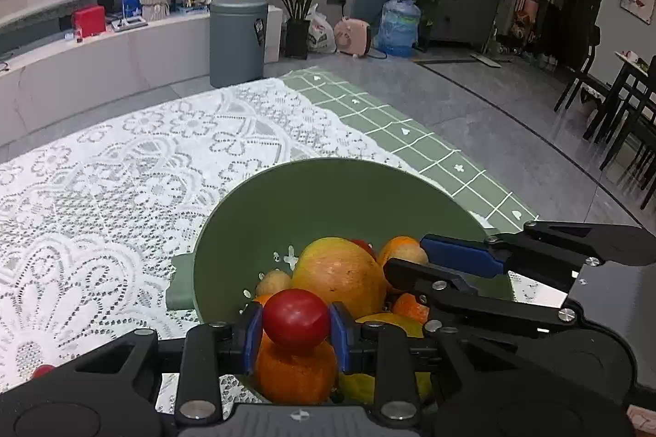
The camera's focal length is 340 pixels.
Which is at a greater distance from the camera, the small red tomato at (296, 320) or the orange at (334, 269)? the orange
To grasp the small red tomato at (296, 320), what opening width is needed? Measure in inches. 1.2 in
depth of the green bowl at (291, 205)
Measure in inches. 10.1 in
